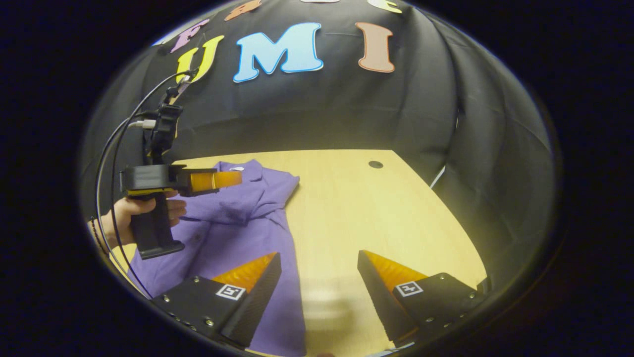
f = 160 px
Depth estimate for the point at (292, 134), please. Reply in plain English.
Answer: Roughly 598 mm.
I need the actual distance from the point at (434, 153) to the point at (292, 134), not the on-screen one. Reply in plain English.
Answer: ~644 mm
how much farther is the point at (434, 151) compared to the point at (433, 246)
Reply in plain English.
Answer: About 324 mm.
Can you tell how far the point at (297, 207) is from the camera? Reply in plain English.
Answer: Roughly 375 mm from the viewpoint.
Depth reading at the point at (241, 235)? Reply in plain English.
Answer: Roughly 288 mm.
